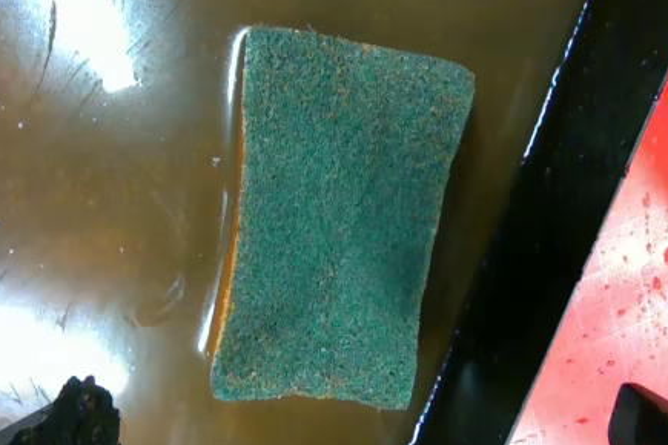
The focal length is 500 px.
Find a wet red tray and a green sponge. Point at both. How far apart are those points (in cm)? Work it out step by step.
Wet red tray: at (639, 327), depth ≈ 17.4 cm
Green sponge: at (338, 210), depth ≈ 14.1 cm
Offset across the image ≈ 11.1 cm
Depth offset = 17.4 - 14.1 = 3.3 cm
Straight-line distance = sqrt(offset across the image^2 + depth offset^2) = sqrt(11.1^2 + 3.3^2) = 11.6 cm
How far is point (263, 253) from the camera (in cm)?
14.1
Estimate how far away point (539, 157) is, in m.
0.15
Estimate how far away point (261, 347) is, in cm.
14.6
